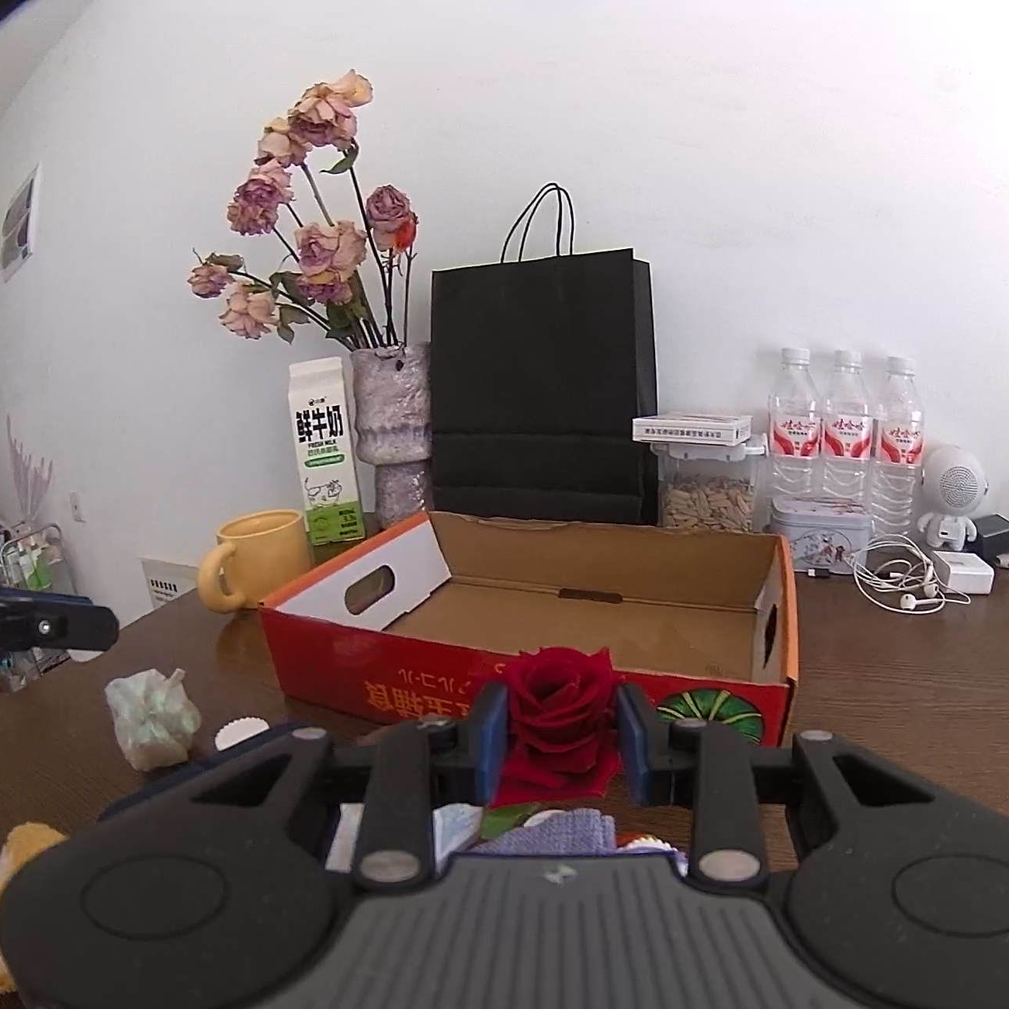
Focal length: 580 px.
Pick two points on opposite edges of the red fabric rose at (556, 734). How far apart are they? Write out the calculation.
Physical span ≈ 3.9 cm
Edge pixels: (555, 799), (559, 647)
Span in pixels = √((559 - 555)² + (799 - 647)²) = 152 px
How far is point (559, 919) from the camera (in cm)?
4.7
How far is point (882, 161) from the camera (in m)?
0.488
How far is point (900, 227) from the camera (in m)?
0.512
